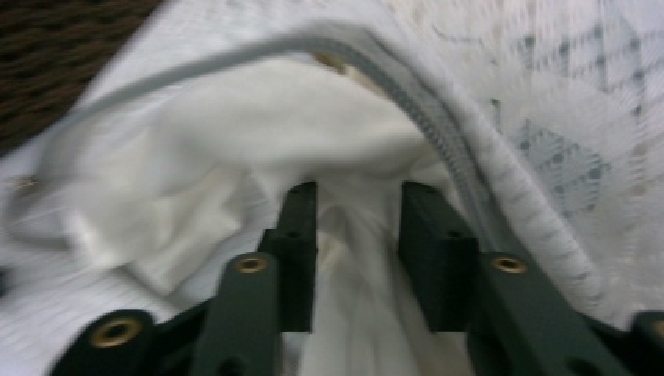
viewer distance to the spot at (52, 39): 18.6cm
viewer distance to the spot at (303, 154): 10.6cm
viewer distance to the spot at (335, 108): 10.7cm
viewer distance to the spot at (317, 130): 10.6cm
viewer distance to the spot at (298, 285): 7.6cm
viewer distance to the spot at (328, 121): 10.6cm
